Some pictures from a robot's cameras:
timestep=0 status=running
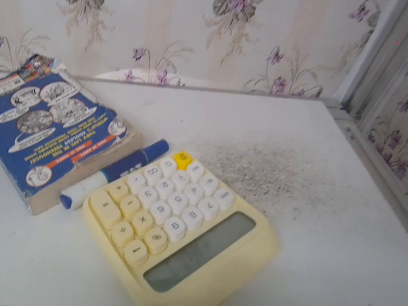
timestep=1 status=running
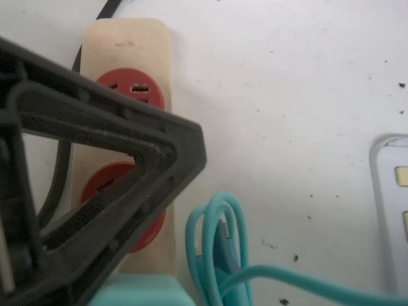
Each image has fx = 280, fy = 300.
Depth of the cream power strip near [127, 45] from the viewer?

Approx. 148 mm.

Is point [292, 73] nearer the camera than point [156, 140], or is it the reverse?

Point [156, 140].

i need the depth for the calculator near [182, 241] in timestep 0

Approx. 222 mm.

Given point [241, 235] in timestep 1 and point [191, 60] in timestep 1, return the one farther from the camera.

Point [191, 60] in timestep 1.

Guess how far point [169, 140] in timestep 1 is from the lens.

Approx. 98 mm.

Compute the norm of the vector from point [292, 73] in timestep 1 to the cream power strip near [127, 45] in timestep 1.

Approx. 100 mm.

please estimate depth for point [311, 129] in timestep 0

Approx. 418 mm.

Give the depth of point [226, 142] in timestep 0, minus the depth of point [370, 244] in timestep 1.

204 mm.

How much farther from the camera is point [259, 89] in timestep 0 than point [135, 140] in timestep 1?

432 mm.

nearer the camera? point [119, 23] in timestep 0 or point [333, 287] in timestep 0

Point [333, 287] in timestep 0.

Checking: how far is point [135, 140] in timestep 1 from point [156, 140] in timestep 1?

Approx. 8 mm.

